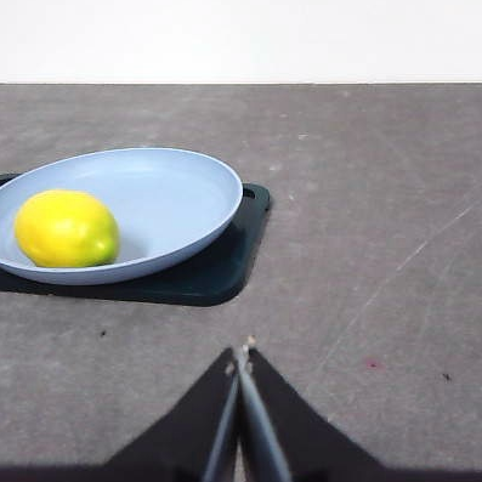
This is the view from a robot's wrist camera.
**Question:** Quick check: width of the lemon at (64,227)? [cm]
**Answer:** 6.5 centimetres

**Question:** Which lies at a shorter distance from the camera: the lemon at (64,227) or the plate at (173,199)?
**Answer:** The lemon

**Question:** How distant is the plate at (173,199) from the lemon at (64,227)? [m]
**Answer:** 0.130 metres

